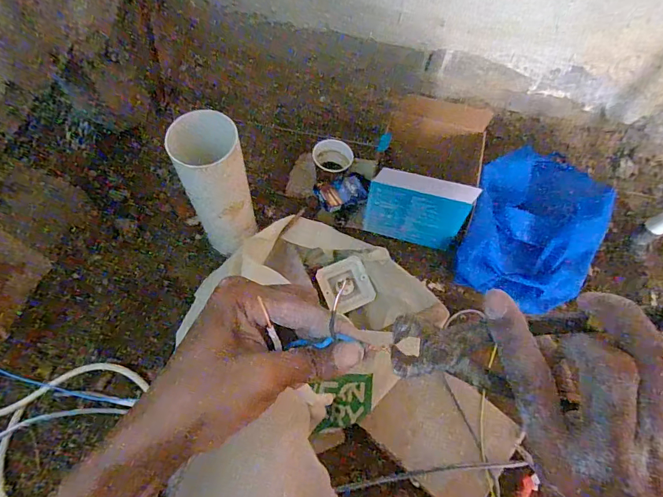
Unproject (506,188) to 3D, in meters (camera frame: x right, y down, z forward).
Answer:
(0.342, -0.118, 0.776)

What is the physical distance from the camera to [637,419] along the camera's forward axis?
7.10 inches

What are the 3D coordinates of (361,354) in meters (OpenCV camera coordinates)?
(0.017, 0.061, 0.229)

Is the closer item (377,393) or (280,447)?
(280,447)

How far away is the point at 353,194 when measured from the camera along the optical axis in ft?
2.46

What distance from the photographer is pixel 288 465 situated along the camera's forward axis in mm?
392

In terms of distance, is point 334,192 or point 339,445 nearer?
point 339,445

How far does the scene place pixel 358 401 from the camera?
591 millimetres

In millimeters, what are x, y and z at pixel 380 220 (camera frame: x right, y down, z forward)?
(89, -51, 714)

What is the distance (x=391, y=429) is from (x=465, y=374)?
466 mm

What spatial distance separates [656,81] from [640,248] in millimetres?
317

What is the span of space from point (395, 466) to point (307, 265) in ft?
1.16

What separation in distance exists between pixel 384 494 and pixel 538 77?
820mm

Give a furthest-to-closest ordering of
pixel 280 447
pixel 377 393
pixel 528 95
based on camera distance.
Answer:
pixel 528 95
pixel 377 393
pixel 280 447

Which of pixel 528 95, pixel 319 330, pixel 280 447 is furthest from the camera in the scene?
pixel 528 95

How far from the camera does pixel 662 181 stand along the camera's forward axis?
84.3 cm

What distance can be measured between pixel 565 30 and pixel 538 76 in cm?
9.4

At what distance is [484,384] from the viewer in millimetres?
229

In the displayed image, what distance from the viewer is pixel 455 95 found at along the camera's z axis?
858mm

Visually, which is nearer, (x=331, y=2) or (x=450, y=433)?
(x=450, y=433)

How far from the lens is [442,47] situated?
0.79 m

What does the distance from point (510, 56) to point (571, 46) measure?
103mm

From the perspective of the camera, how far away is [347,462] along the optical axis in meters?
0.62
